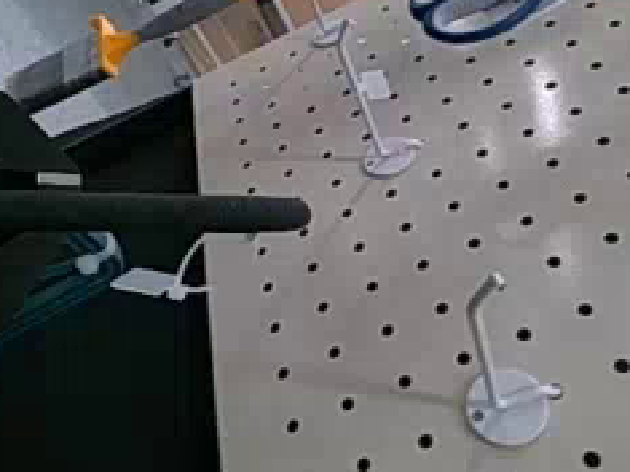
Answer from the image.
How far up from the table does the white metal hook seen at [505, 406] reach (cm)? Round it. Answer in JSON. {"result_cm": 3}
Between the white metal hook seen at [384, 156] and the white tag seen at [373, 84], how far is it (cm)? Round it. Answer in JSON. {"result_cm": 8}
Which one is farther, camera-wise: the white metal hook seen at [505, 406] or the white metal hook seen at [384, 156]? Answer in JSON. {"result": "white metal hook seen at [384, 156]"}
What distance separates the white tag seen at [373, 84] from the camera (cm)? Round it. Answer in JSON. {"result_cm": 42}
